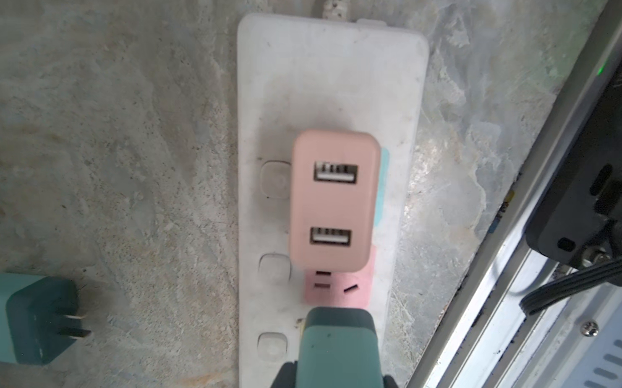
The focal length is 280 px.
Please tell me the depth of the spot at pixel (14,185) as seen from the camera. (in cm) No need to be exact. 17 cm.
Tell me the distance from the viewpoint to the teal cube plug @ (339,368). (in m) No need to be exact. 0.08 m.
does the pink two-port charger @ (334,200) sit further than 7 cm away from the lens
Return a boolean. True
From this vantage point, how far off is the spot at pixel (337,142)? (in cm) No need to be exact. 8 cm.
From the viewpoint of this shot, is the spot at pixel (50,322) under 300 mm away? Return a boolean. True
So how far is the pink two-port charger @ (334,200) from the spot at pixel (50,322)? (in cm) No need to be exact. 18 cm.
